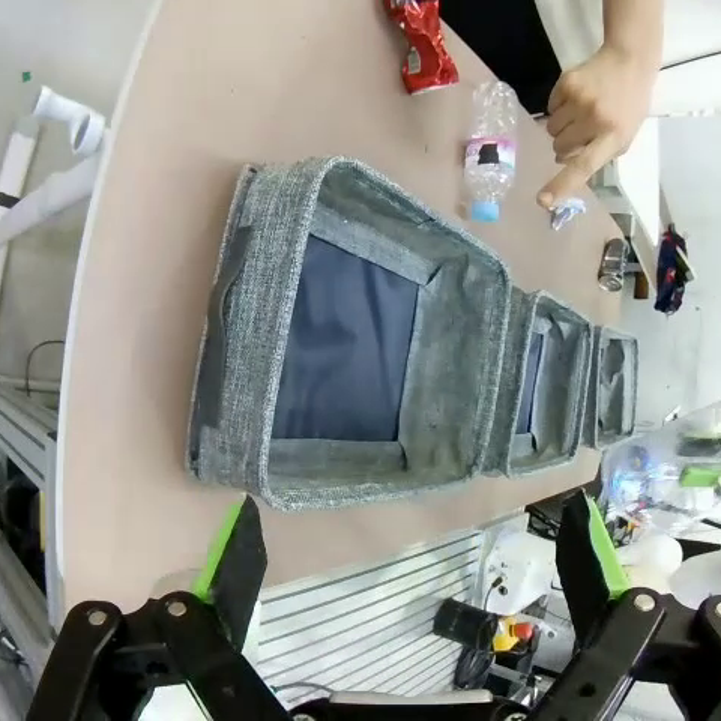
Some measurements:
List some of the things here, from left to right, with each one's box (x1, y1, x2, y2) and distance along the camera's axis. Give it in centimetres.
1. gray fabric storage basket: [186, 158, 511, 509], 55.1 cm
2. red snack bag: [383, 0, 458, 95], 47.0 cm
3. clear plastic bottle: [464, 81, 520, 221], 56.5 cm
4. gray fabric storage basket: [485, 288, 592, 476], 82.5 cm
5. crumpled plastic wrapper: [550, 198, 587, 231], 81.3 cm
6. gray fabric storage basket: [583, 327, 638, 449], 109.4 cm
7. metal can: [598, 237, 628, 293], 104.6 cm

